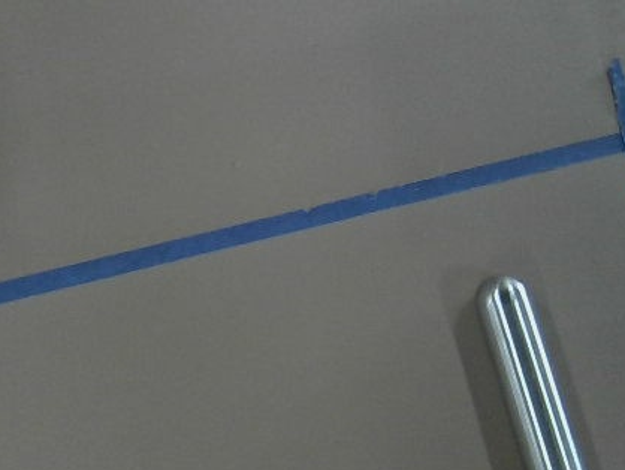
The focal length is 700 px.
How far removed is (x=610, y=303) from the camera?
349mm

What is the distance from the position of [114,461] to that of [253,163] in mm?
154

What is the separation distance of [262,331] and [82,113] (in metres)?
0.135

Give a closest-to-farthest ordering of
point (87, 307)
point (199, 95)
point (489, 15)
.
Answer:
point (87, 307), point (199, 95), point (489, 15)

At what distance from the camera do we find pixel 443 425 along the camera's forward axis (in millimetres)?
331

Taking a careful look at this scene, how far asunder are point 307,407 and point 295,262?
6.8 cm

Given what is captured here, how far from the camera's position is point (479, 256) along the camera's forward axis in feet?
1.128

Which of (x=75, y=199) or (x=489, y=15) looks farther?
(x=489, y=15)

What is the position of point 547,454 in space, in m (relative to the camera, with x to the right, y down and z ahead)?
(0.105, 0.099, 0.317)

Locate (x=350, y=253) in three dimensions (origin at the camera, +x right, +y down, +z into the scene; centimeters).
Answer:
(1.8, 0.9, 33.6)

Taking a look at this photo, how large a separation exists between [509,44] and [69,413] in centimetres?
27.9

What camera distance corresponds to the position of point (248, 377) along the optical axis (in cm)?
32.2

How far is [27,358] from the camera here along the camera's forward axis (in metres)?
0.310

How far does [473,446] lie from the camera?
1.086 feet

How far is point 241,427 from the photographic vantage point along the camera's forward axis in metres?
0.318

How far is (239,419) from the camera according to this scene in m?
0.319

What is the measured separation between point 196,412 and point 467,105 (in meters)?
0.198

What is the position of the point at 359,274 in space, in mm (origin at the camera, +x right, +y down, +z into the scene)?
(22, 19, 335)

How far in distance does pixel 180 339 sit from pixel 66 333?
0.172ft

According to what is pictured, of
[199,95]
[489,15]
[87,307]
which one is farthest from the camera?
[489,15]

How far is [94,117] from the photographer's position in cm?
32.8

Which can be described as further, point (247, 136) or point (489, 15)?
point (489, 15)

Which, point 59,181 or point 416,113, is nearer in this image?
point 59,181
